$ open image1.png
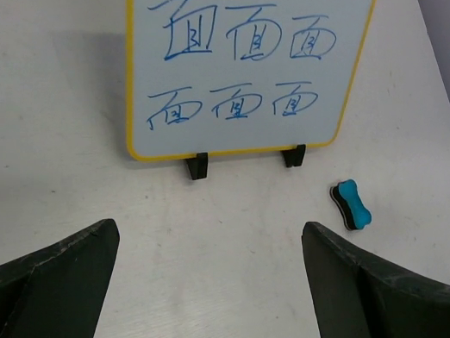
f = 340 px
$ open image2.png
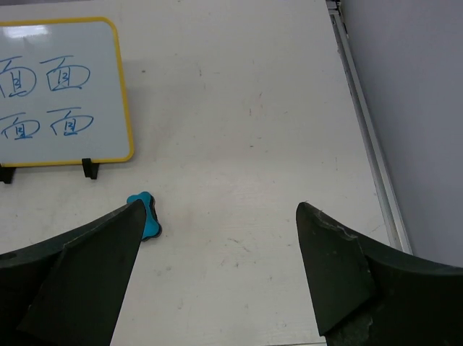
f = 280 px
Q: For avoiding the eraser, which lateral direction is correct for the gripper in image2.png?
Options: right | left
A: right
